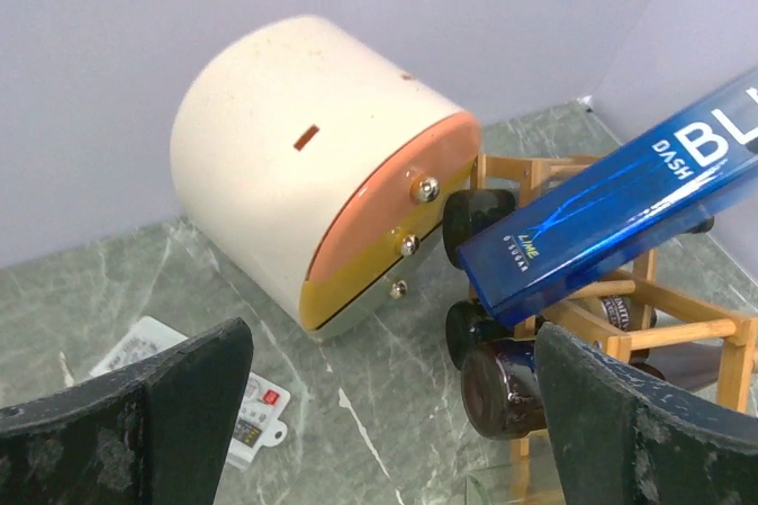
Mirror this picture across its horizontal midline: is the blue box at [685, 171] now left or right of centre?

right

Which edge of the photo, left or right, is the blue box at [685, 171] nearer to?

right

